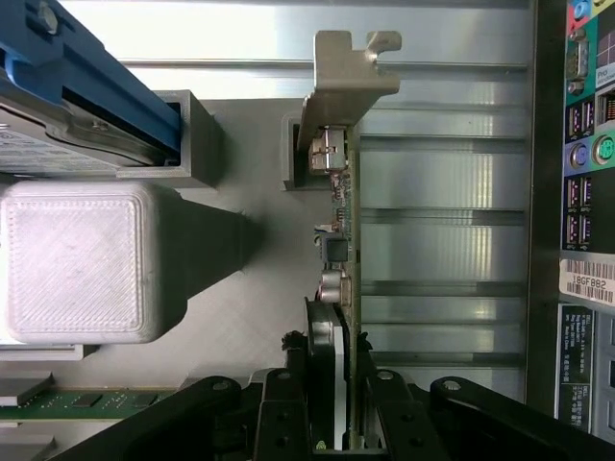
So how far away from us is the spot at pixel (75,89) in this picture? ~92 millimeters
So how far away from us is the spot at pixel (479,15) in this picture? ~203 millimeters
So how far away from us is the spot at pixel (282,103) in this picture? ~203 millimeters
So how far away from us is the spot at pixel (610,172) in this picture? ~159 millimeters
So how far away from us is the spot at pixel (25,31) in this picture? ~74 millimeters
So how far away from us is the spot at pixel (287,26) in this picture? ~205 millimeters
